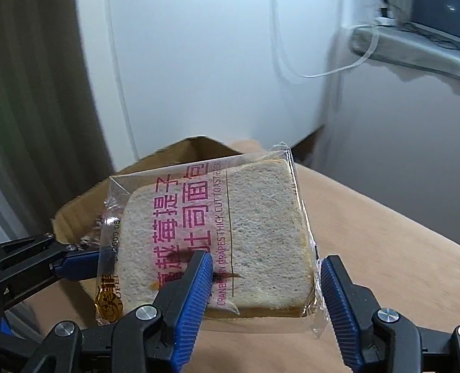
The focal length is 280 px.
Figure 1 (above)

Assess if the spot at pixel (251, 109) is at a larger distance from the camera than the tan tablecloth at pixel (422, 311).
Yes
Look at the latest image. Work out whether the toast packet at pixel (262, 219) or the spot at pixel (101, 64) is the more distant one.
The more distant is the spot at pixel (101, 64).
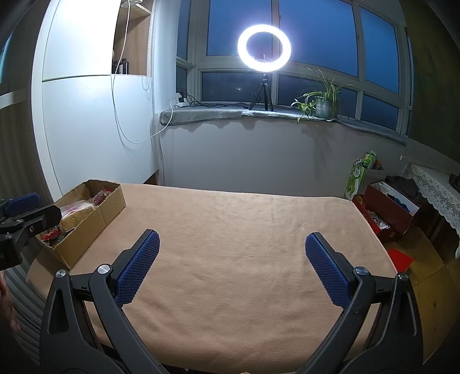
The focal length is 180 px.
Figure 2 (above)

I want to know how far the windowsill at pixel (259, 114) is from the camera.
Looks like 77.4cm.
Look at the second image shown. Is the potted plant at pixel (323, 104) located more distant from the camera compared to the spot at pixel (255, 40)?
No
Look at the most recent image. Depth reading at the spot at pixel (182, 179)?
About 96.3cm.
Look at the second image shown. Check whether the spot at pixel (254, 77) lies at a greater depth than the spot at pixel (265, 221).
Yes
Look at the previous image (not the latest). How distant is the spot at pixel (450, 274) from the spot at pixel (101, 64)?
My estimate is 50.8cm.
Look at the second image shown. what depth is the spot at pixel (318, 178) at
87.8cm or so.
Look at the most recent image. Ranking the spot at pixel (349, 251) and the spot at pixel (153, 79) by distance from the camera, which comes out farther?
That would be the spot at pixel (153, 79).
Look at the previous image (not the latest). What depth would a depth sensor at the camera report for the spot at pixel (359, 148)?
79.3cm or so.
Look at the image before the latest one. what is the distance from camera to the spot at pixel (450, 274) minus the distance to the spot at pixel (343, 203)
Something like -11.7cm.
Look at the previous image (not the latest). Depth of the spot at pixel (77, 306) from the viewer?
28.5cm.
